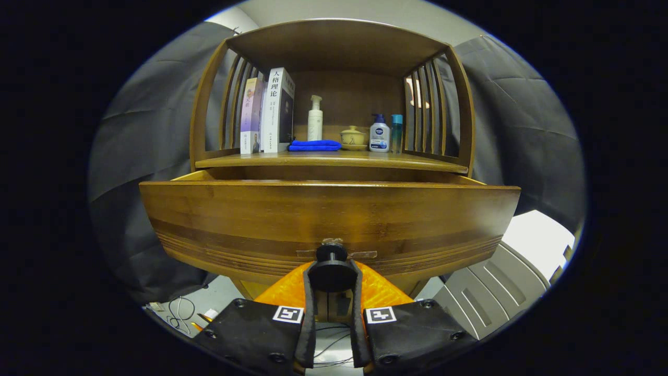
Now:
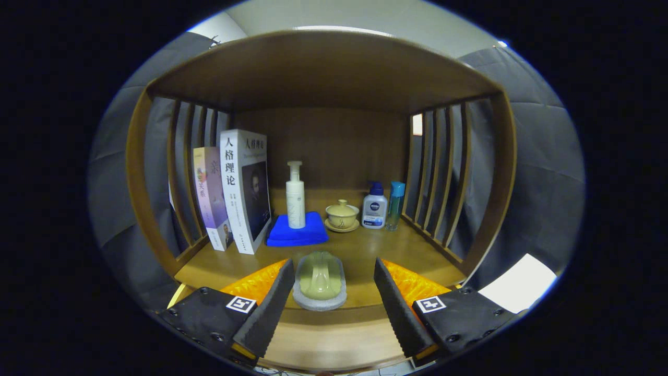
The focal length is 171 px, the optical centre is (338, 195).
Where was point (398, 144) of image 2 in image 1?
[396, 96]
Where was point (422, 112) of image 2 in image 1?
[410, 72]
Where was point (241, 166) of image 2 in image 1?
[282, 89]
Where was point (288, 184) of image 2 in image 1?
[310, 111]
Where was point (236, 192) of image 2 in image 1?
[276, 101]
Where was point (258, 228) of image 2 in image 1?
[283, 141]
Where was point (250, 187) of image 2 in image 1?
[283, 106]
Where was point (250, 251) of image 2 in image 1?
[274, 150]
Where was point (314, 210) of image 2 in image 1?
[329, 138]
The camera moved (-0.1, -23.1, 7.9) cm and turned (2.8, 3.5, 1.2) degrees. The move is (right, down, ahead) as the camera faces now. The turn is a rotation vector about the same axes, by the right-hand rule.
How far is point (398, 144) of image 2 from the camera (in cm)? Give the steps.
Match in image 1: (396, 96)
Lens distortion: too large to triangulate
Estimated depth ~ 47.5 cm
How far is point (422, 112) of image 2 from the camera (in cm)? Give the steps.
Match in image 1: (410, 72)
Lens distortion: too large to triangulate
Estimated depth ~ 35.9 cm
